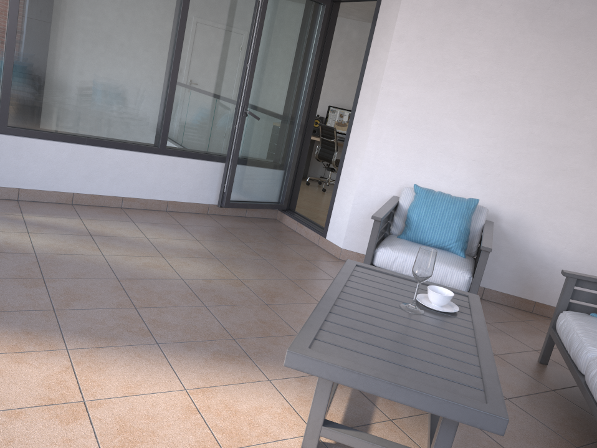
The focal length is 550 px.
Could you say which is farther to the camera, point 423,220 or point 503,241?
point 503,241

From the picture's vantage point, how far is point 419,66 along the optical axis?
14.0 feet

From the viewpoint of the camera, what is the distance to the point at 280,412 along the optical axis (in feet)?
7.53

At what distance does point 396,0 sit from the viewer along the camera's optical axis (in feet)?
14.0

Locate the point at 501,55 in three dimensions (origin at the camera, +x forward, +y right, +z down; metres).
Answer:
(4.11, 1.52, -1.26)

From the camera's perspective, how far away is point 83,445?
186cm

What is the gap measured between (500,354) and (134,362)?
220 centimetres

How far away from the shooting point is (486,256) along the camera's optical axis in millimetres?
3532

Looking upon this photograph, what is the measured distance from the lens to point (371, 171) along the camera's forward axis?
4.50 m

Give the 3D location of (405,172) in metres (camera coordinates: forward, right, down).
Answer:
(4.44, 0.86, -0.41)

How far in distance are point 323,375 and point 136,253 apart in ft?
7.63

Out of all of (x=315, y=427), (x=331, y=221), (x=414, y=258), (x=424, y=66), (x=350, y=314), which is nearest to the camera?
(x=315, y=427)

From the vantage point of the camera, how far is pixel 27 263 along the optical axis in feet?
10.6

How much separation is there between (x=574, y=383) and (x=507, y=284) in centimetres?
126

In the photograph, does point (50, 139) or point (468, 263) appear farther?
point (50, 139)

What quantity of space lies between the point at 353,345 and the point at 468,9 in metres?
3.16

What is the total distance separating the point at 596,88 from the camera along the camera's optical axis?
4.00 meters

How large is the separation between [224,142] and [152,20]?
3.99 ft

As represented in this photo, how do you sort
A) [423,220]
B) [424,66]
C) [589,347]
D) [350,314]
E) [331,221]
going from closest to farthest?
1. [350,314]
2. [589,347]
3. [423,220]
4. [424,66]
5. [331,221]

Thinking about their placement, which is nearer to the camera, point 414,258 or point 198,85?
point 414,258

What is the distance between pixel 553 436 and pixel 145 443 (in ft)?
6.07

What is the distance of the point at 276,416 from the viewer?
2259mm

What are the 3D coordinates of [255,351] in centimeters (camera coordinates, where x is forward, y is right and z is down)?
(276, -22, 64)
